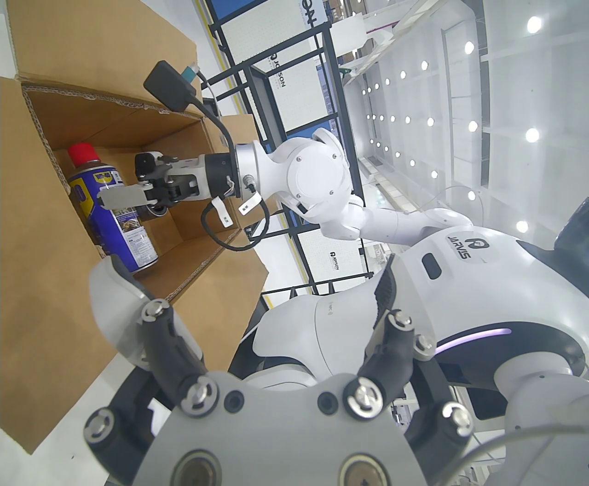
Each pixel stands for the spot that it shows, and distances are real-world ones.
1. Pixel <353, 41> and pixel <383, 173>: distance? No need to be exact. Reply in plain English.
The 3D distance between pixel <353, 41> and pixel <383, 173> comes to 3.2 m.
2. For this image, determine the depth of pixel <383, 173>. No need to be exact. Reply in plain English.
The photo places pixel <383, 173> at a depth of 6.0 m.
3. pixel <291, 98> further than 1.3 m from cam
Yes
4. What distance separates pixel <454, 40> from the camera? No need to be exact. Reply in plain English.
From the lens, pixel <454, 40> is about 3.6 m away.
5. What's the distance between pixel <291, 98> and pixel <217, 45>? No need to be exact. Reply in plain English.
Pixel <291, 98> and pixel <217, 45> sit about 1.0 m from each other.
